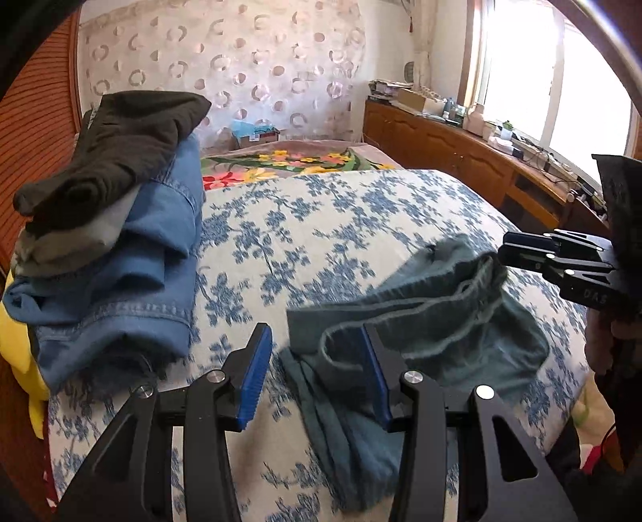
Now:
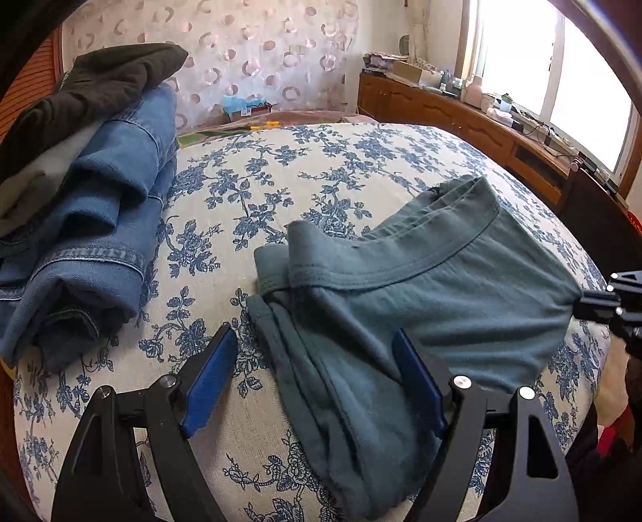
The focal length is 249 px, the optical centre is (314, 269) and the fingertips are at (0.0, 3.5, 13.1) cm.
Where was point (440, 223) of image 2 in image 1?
[434, 286]
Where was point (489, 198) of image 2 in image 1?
[476, 261]
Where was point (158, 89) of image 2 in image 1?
[187, 141]
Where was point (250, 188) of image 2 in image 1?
[272, 244]
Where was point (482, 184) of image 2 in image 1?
[471, 248]
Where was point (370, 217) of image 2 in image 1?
[373, 277]
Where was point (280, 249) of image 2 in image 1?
[305, 313]
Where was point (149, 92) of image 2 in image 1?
[180, 147]
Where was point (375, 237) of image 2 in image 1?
[379, 301]
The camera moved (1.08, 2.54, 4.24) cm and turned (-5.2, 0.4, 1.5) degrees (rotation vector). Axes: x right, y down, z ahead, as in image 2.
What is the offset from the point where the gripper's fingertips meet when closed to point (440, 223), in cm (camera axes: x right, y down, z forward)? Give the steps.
In image 1: (434, 286)
Lens distortion: too large to triangulate
Depth by eye ~ 15.3 cm
Right of the camera ~ 8.6 cm
Down from the camera ~ -3.2 cm
Offset = (right, down, depth) - fingertips = (8.6, -3.2, 15.3) - (0.0, 3.5, 13.1) = (8.6, -6.7, 2.2) cm
Would the fingertips close on that exact spot? no
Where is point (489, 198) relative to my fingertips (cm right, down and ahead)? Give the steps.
In image 1: (476, 261)
Lens distortion: too large to triangulate
Depth by eye ~ 15.6 cm
Right of the camera ~ 13.9 cm
Down from the camera ~ -5.6 cm
Offset = (right, down, depth) - fingertips = (13.9, -5.6, 15.6) - (0.0, 3.5, 13.1) = (13.9, -9.1, 2.5) cm
Would the fingertips close on that exact spot? no
